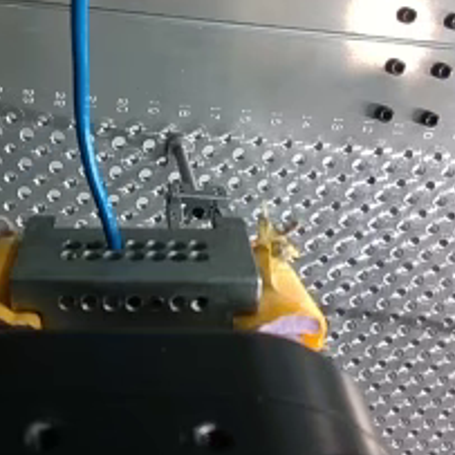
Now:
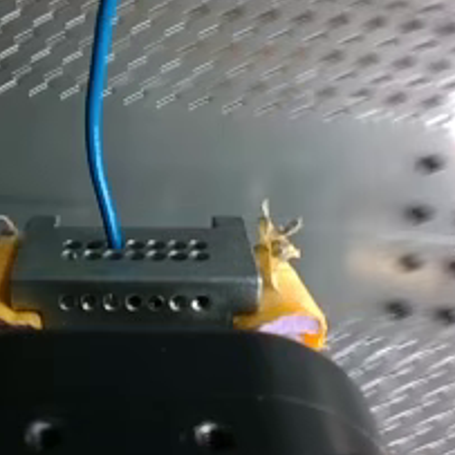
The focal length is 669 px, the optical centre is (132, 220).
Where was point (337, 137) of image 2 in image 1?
out of view
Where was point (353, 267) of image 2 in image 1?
[341, 70]
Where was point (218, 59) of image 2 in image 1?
out of view
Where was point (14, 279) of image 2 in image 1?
on the gripper
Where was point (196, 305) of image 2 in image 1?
moved
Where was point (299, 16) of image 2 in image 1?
out of view
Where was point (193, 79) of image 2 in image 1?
out of view
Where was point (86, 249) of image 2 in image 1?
on the gripper
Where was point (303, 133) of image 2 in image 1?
out of view
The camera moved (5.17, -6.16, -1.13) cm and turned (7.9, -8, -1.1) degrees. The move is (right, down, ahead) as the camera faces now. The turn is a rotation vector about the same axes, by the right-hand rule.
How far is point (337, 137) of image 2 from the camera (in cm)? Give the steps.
Same point in image 1: out of view, so can't triangulate
Estimated depth ≈ 39.8 cm
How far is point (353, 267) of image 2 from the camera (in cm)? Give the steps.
Same point in image 1: (341, 70)
Lens distortion: small
With the camera's turn undone = (341, 70) rotated by (-7.9, 8, 1.1) degrees = (445, 164)
Parallax in y = 164 − 267 = -103 px
Pixels from centre = 164 − 220 = -56 px
Depth = (focal length × move down − pixels from centre × move ahead) / parallax = (669 × (-6.16) − (-56) × (-1.13)) / (-103) = (-4121.04 − 63.28) / (-103) = -4184.32 / (-103) = 40.6 cm
